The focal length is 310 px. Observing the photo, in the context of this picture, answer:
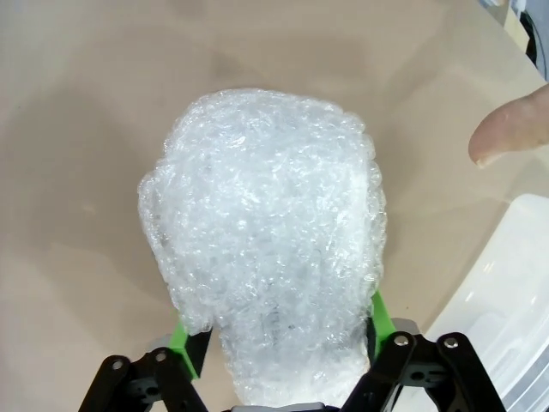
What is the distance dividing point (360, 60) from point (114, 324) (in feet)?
0.725

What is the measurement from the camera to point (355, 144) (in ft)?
0.349

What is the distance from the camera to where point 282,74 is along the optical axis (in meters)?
0.145

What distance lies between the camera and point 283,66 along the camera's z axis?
0.471 ft

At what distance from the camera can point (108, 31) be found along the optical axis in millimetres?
121

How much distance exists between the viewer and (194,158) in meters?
0.102

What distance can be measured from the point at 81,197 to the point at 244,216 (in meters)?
0.109

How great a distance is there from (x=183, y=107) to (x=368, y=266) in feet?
0.366

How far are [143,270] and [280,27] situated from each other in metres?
0.154

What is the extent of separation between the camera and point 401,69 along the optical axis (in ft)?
0.499

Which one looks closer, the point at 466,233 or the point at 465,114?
the point at 465,114

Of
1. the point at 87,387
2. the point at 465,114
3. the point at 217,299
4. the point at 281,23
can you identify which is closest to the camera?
the point at 217,299

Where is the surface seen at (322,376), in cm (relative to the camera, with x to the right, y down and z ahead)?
(1.9, 6.9, 11.8)

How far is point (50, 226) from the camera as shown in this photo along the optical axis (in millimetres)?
151

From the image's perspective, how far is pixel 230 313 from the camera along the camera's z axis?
10.6cm

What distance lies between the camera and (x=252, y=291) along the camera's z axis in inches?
4.10

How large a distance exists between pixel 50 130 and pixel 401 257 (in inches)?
8.99

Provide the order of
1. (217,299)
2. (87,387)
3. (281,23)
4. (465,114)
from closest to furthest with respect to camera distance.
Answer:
1. (217,299)
2. (281,23)
3. (465,114)
4. (87,387)

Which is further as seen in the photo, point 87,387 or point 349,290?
point 87,387

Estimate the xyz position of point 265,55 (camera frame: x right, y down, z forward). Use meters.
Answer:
(-0.005, -0.076, 0.140)

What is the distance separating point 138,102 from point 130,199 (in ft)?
0.169

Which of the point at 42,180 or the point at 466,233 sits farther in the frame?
the point at 466,233

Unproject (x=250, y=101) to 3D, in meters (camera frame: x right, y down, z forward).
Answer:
(-0.010, -0.040, 0.108)
